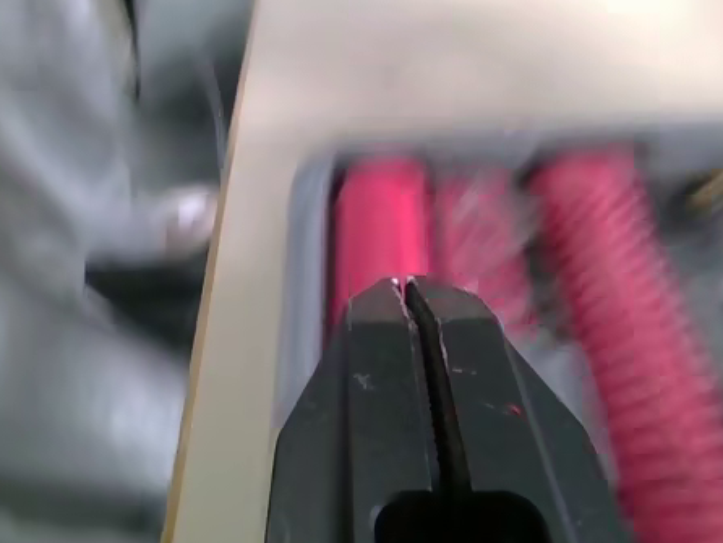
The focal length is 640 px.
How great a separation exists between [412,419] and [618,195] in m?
0.100

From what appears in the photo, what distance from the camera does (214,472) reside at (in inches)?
5.07

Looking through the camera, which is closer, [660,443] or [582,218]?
[660,443]

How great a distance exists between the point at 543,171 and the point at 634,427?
6.5 centimetres

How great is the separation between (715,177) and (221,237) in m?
0.122

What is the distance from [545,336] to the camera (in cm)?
12.8

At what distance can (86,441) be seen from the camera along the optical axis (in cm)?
29.1

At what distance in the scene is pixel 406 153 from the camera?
0.513ft

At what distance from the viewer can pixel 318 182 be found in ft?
0.502

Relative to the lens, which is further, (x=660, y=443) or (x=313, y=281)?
(x=313, y=281)

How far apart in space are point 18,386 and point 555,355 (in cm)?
25.6

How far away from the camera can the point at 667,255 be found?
14.1 cm

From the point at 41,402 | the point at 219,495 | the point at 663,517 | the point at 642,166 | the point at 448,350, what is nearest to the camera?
the point at 448,350

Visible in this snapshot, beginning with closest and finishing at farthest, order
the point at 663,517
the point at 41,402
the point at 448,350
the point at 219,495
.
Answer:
1. the point at 448,350
2. the point at 663,517
3. the point at 219,495
4. the point at 41,402

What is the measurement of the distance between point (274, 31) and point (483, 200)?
112 millimetres

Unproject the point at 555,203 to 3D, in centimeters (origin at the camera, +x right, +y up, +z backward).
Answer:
(4.4, 1.6, -14.5)

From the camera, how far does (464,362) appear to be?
2.66 inches

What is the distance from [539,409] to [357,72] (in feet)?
0.509

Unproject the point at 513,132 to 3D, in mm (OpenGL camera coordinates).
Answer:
(37, 35, -156)

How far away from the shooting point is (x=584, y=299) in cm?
13.1

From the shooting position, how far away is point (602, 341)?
0.125 meters

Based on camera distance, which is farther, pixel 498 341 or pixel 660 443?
pixel 660 443

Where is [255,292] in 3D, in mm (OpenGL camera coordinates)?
(-26, -5, -151)
